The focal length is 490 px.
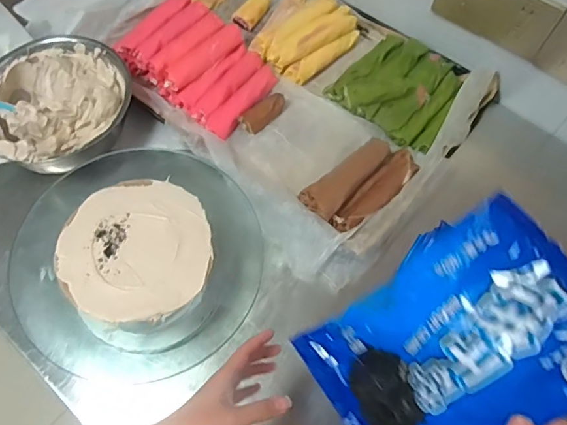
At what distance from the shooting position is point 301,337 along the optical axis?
502 millimetres

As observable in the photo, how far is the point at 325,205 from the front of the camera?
70.8 cm

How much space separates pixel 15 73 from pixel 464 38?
2.358ft

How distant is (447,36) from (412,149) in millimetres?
205

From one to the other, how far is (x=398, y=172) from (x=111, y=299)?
45.0cm

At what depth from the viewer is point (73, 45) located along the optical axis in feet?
2.578

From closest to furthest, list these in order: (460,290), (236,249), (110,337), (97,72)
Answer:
(460,290) < (110,337) < (236,249) < (97,72)

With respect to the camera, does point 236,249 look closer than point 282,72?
Yes

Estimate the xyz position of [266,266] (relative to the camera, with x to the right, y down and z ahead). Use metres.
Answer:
(-0.027, 0.081, 0.728)

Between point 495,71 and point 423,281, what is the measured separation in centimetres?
57.6

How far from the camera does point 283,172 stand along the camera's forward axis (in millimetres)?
787

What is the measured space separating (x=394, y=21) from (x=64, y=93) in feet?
1.842

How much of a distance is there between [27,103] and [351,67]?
535 millimetres

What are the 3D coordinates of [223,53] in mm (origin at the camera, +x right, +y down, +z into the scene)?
(-103, -267, 839)

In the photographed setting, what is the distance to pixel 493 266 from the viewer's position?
35.0 cm

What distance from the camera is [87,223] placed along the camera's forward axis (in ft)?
2.023

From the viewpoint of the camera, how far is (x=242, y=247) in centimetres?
63.7

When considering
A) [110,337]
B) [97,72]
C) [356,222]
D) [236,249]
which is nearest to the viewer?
[110,337]

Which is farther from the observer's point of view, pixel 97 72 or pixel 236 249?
pixel 97 72

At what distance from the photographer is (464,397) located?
0.367m

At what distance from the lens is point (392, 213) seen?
732 millimetres

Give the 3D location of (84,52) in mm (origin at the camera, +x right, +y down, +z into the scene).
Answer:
(-323, -258, 786)

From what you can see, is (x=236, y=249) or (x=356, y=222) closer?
(x=236, y=249)
